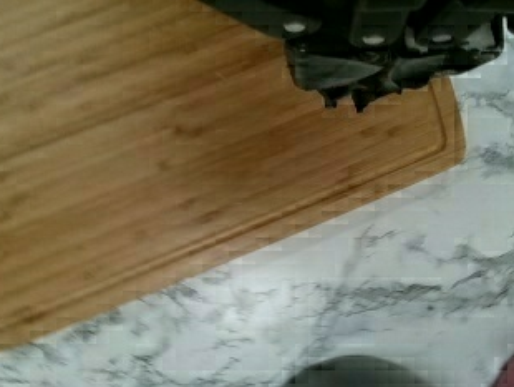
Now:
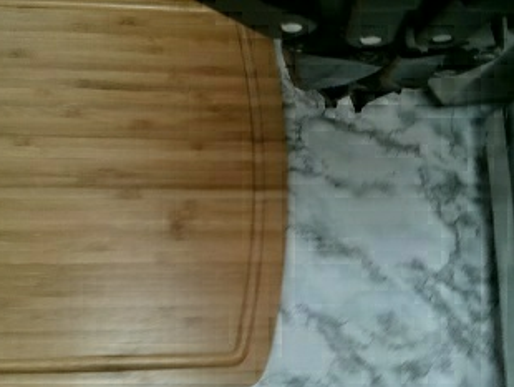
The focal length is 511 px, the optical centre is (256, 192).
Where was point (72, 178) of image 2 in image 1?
[242, 60]
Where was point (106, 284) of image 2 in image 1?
[309, 131]
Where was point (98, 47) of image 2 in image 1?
out of view
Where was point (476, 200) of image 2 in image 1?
out of view
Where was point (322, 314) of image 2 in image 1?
[485, 95]
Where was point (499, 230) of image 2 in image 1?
out of view
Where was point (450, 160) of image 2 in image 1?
out of view
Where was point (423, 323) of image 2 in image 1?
out of view
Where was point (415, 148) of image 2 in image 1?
out of view
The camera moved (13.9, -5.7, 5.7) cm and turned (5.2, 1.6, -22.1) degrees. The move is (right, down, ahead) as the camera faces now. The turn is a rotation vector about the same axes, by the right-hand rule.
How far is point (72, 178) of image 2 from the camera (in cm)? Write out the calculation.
Same point in image 1: (242, 60)
Lens distortion: small
With the camera's turn undone = (242, 60) rotated by (-5.2, -1.6, 22.1) degrees = (269, 109)
Disparity in x = 269 - 72 = 197 px
Pixels from centre = 269 - 256 = 13 px
Depth = (focal length × move right - pixels from centre × move ahead) / disparity = (511 × 13.9 - 13 × 5.7) / 197 = (7102.9 - 74.1) / 197 = 7028.8 / 197 = 35.7 cm
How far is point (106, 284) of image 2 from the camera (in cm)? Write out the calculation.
Same point in image 1: (309, 131)
Lens distortion: small
With the camera's turn undone = (309, 131) rotated by (-5.2, -1.6, 22.1) degrees = (305, 198)
Disparity in x = 305 - 106 = 199 px
Pixels from centre = 305 - 256 = 49 px
Depth = (focal length × move right - pixels from centre × move ahead) / disparity = (511 × 13.9 - 49 × 5.7) / 199 = (7102.9 - 279.3) / 199 = 6823.6 / 199 = 34.3 cm
